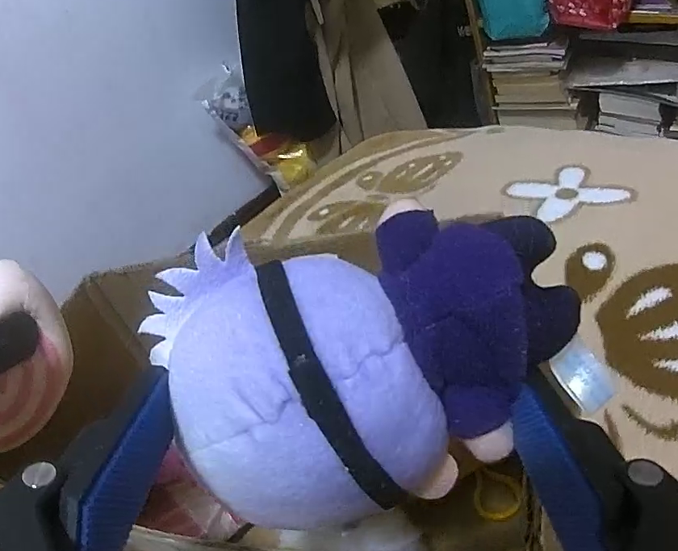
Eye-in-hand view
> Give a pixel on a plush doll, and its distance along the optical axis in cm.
(328, 390), 9 cm
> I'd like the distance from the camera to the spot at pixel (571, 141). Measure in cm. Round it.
~46 cm
